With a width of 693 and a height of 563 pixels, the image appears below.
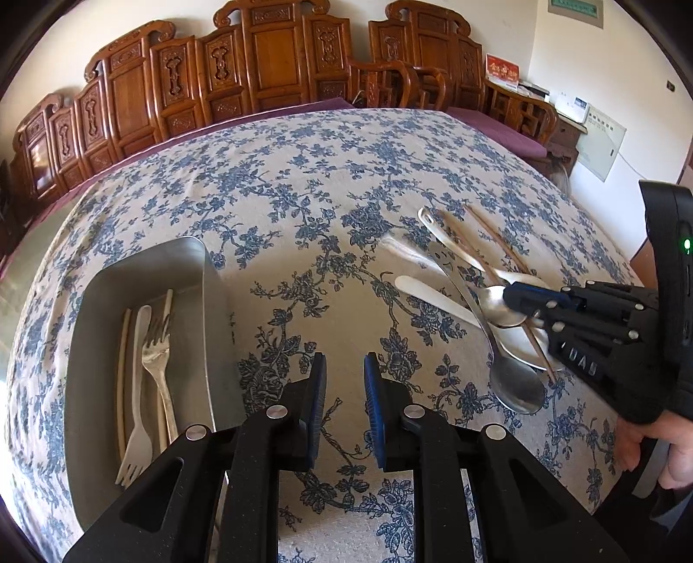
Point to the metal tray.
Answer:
(197, 277)

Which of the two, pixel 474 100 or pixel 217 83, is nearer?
pixel 217 83

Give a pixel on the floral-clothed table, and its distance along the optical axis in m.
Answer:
[329,182], 0.307 m

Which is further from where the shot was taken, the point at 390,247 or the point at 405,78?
the point at 405,78

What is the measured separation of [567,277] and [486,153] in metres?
0.322

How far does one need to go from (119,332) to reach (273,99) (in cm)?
117.8

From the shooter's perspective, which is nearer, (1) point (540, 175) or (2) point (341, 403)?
(2) point (341, 403)

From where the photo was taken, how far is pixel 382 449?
6.8 centimetres

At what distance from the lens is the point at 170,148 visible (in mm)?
445

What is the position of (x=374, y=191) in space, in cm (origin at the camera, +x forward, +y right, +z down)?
(29.6, 3.3, -12.2)

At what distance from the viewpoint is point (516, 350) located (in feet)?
0.540

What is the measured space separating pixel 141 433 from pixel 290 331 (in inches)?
5.27

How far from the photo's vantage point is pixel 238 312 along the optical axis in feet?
0.634

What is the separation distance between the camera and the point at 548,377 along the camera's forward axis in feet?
0.523

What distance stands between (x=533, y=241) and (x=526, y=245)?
0.018 metres

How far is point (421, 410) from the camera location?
0.251 feet

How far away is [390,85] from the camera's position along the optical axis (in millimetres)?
680

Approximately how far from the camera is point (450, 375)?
166 mm

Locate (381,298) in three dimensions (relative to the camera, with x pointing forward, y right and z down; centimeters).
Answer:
(20.4, 2.7, 0.3)
